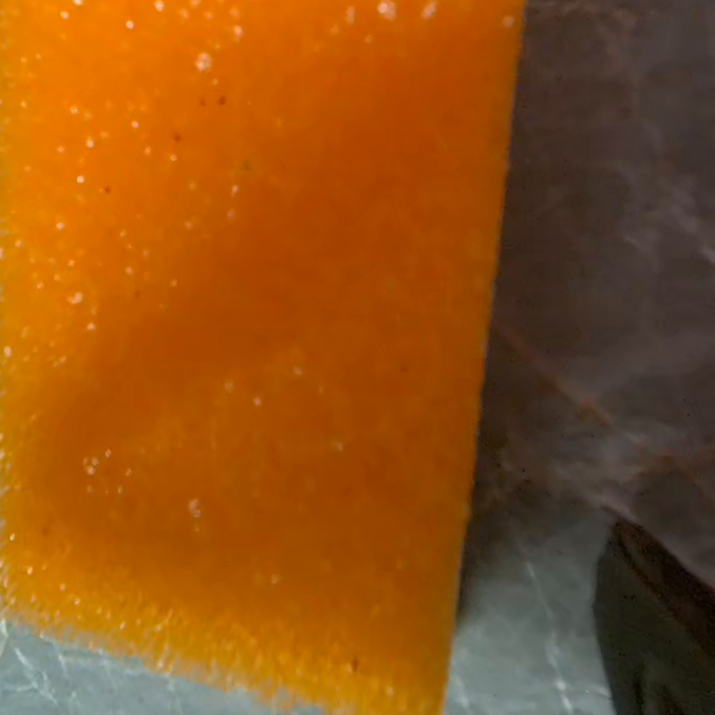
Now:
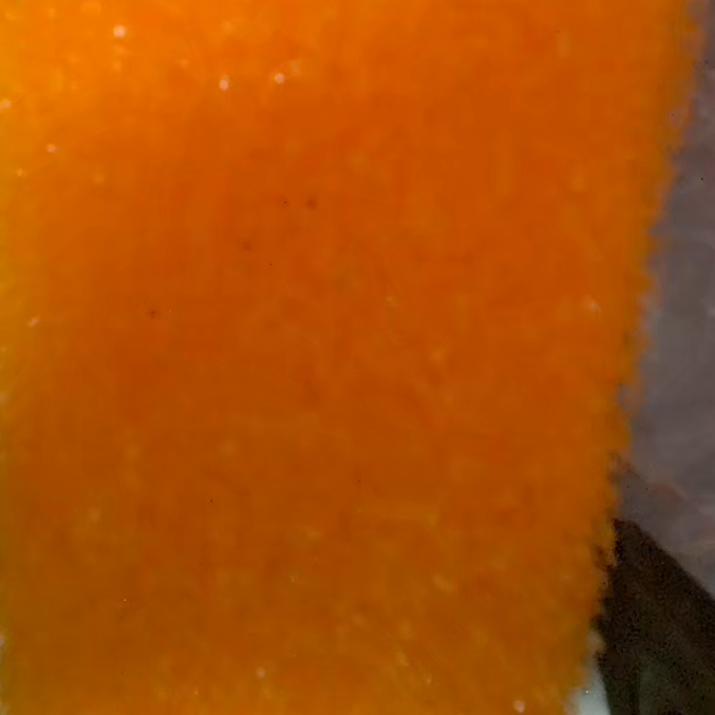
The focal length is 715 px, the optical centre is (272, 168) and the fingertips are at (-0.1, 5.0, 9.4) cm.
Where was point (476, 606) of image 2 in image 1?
[363, 466]
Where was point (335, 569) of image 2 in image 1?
[248, 421]
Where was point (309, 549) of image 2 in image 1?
[228, 400]
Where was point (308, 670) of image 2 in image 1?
[229, 510]
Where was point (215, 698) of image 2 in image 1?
[157, 527]
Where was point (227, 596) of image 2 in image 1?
[167, 437]
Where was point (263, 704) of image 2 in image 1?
[194, 537]
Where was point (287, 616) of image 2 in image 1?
[213, 460]
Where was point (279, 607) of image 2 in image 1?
[206, 452]
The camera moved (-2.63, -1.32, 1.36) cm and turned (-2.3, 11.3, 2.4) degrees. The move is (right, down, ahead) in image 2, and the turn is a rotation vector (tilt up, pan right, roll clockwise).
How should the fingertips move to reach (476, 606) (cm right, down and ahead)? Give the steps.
In image 1: (363, 466)
Lens distortion: small
Corrected for the turn = (363, 466) rotated by (2.3, -11.3, -2.4) degrees = (233, 430)
Parallax in x = 233 − 476 = -243 px
Pixels from centre = 233 − 272 = -39 px
Depth = (focal length × move right − pixels from centre × move ahead) ÷ parallax = (715 × (-2.63) − (-39) × 1.36) ÷ (-243) = (-1880.45 − (-53.04)) ÷ (-243) = -1827.41 ÷ (-243) = 7.5 cm
Right of the camera ≈ 2.2 cm
Down from the camera ≈ 4.3 cm
Offset = (right, down, depth) − fingertips = (2.2, 4.3, 7.5) − (-0.1, 5.0, 9.4) = (2.3, -0.7, -1.9) cm
Between the fingers? maybe
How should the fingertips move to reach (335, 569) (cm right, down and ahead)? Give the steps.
In image 1: (248, 421)
Lens distortion: small
Corrected for the turn = (248, 421) rotated by (2.3, -11.3, -2.4) degrees = (116, 399)
Parallax in x = 116 − 335 = -219 px
Pixels from centre = 116 − 272 = -156 px
Depth = (focal length × move right − pixels from centre × move ahead) ÷ parallax = (715 × (-2.63) − (-156) × 1.36) ÷ (-219) = (-1880.45 − (-212.16)) ÷ (-219) = -1668.29 ÷ (-219) = 7.6 cm
Right of the camera ≈ 0.7 cm
Down from the camera ≈ 4.0 cm
Offset = (right, down, depth) − fingertips = (0.7, 4.0, 7.6) − (-0.1, 5.0, 9.4) = (0.8, -1.0, -1.8) cm
Between the fingers? maybe
